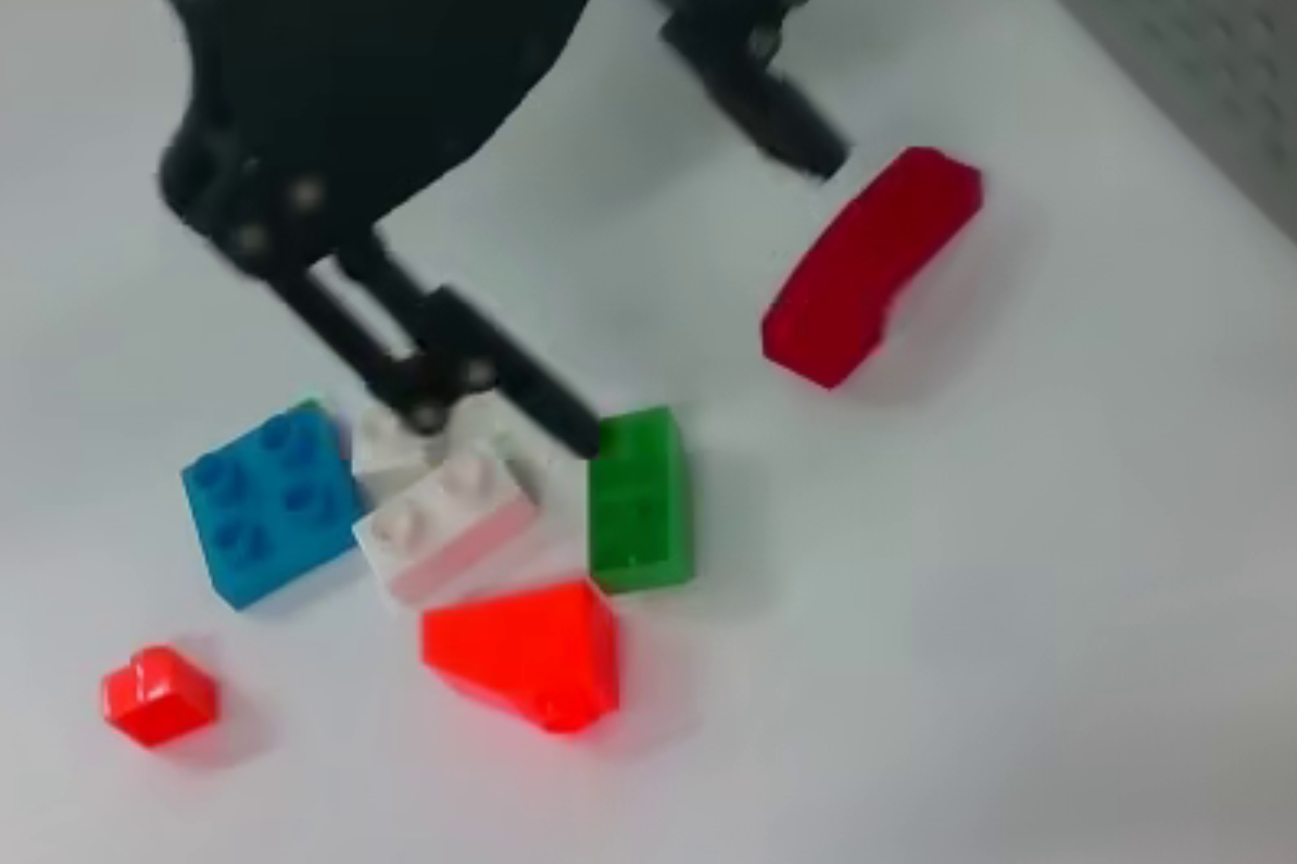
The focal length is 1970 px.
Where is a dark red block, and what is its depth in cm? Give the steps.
Location: (871, 265)
Edge pixels: (790, 370), (947, 158)
Size in pixels = √((947 − 790)² + (370 − 158)²) = 264 px
Physical size ≈ 4.9 cm
Depth = focal length × physical size / size in pixels = 1970 × 4.9 / 264 = 36.6 cm
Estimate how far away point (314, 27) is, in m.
0.251
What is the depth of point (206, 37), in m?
0.251
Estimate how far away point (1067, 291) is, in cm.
34.7
